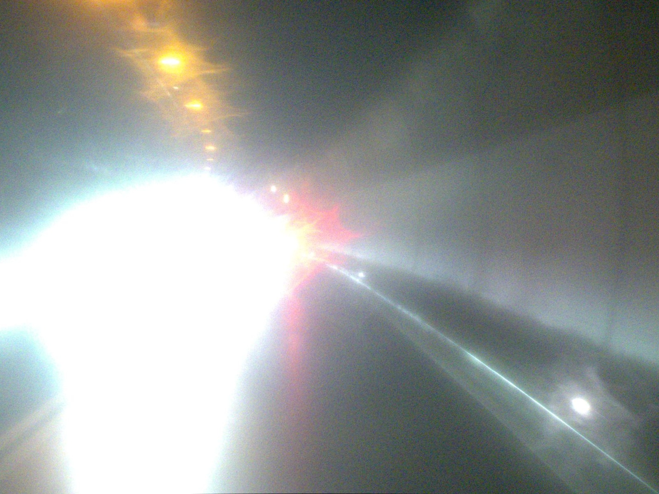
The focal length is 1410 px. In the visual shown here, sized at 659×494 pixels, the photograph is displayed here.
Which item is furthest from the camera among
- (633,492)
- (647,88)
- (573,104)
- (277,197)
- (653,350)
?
(277,197)

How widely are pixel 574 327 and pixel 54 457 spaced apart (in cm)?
878

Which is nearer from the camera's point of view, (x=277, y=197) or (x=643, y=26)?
(x=643, y=26)

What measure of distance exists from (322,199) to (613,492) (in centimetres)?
2182

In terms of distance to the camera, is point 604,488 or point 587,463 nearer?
point 604,488

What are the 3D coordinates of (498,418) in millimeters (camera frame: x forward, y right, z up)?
(10753, 1281, -1294)

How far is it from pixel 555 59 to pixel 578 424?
8.33 metres

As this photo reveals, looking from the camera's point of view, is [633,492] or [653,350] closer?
[633,492]

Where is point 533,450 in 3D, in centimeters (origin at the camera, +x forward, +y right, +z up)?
(984, 142, -140)

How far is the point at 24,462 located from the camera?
29.8 ft

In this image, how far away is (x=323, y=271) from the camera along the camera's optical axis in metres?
29.6

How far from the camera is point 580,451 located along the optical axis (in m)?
9.17

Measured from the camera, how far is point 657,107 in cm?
1346

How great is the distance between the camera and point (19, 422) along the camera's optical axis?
32.3 ft

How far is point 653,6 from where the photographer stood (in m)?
12.8

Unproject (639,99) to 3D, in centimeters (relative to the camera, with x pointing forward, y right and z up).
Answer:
(1409, 309, 146)

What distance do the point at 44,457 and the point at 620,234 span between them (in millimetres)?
7733

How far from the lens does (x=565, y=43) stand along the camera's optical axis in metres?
16.6

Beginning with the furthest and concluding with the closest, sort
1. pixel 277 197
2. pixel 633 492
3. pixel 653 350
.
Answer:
pixel 277 197 > pixel 653 350 > pixel 633 492

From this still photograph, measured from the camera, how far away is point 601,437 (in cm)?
913

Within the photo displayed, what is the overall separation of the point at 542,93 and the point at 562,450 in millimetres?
10285

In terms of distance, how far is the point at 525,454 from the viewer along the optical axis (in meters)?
10.0

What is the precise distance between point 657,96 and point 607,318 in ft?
10.3
